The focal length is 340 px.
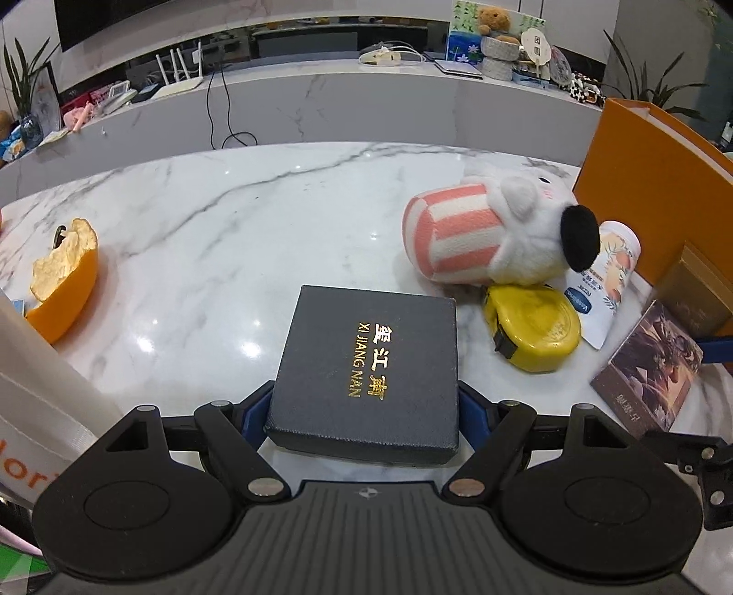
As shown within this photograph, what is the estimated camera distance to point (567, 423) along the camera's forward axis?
0.288 ft

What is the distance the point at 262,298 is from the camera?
0.20 meters

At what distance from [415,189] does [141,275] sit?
0.23 metres

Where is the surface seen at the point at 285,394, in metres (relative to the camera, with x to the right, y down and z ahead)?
(-0.031, 0.034, 0.126)

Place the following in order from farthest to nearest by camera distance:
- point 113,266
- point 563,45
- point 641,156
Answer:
1. point 563,45
2. point 113,266
3. point 641,156

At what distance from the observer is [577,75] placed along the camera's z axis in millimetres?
968

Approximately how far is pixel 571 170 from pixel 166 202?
438 mm

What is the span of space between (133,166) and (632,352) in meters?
0.52

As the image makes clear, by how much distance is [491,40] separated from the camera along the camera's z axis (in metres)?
0.88

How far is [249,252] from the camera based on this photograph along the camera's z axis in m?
0.23

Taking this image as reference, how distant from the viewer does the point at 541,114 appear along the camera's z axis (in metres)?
1.00

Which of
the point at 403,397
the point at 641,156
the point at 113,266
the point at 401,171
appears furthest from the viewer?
the point at 401,171

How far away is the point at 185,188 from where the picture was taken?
28.4cm

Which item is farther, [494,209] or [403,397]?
[494,209]

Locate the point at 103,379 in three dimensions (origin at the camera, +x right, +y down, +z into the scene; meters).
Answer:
(-0.161, 0.044, 0.160)

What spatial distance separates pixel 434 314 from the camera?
14.8cm

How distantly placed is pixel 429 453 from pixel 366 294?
0.07 m

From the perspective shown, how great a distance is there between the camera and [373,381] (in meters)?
0.13

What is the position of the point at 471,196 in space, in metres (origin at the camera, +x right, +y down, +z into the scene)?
(0.053, -0.057, 0.164)

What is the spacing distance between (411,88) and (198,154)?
35.53 inches

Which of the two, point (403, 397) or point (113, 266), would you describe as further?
point (113, 266)

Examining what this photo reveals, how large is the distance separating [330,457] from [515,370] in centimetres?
10.4

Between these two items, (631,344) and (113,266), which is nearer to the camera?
(631,344)
